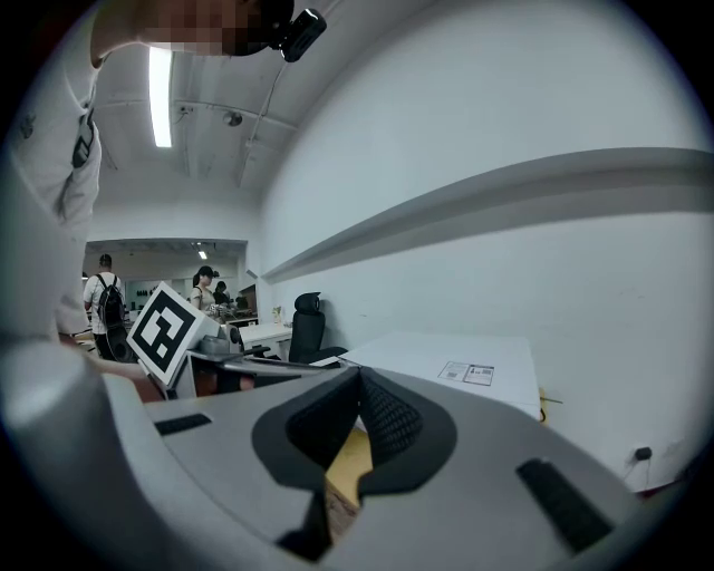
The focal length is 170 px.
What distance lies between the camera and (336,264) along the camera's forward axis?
4.186 feet

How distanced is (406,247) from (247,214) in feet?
10.741

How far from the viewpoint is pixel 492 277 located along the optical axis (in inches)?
21.45

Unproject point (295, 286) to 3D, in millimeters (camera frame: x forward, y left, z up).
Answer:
(1902, 764, 2)

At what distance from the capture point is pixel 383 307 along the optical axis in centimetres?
95.3

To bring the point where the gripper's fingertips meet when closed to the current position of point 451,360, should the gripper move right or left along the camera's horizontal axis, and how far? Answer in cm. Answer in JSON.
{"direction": "right", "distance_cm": 20.7}

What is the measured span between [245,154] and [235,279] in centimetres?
415.4

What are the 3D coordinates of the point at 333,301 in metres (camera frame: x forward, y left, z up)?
(1.328, 0.216, -0.124)

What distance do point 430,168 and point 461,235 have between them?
0.980 ft

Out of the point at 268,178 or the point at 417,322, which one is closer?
the point at 417,322

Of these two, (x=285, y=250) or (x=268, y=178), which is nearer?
(x=285, y=250)

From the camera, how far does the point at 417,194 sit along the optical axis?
592 millimetres

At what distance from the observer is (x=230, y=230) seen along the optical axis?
2.542 m

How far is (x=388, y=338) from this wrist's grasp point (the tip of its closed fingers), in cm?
48.1

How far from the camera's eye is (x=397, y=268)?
0.874 m

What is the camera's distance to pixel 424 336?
528 mm

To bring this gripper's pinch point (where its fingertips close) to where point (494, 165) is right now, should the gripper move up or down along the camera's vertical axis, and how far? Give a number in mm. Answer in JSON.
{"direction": "up", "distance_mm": 435}

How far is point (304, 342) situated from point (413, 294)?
94.0cm

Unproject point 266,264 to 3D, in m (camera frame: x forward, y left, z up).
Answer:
(2.364, 1.435, 0.327)

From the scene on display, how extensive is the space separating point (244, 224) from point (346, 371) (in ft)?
11.772

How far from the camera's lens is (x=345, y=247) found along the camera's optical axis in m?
1.186

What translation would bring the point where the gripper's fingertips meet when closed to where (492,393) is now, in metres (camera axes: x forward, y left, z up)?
(0.087, -0.212, -0.112)

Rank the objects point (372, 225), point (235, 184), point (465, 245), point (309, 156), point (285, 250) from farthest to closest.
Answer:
point (235, 184)
point (285, 250)
point (309, 156)
point (372, 225)
point (465, 245)

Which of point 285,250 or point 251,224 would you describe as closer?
point 285,250

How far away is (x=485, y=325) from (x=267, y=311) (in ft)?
10.135

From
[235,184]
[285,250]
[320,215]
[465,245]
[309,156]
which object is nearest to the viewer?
[465,245]

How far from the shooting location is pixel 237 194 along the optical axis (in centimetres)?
259.6
